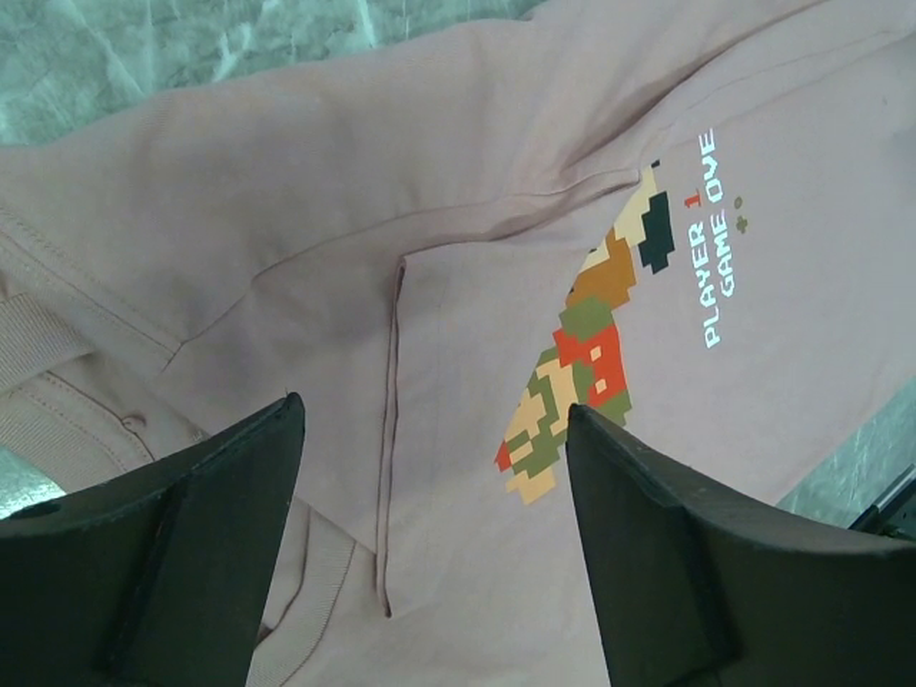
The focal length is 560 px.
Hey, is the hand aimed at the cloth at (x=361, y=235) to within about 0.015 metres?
no

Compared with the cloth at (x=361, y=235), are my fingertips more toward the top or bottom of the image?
bottom

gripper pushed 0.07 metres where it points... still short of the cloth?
yes

